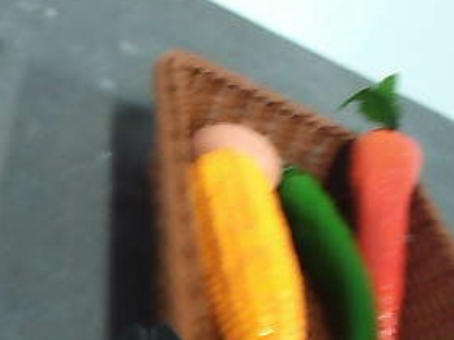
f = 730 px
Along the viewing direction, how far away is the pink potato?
Roughly 424 millimeters from the viewpoint.

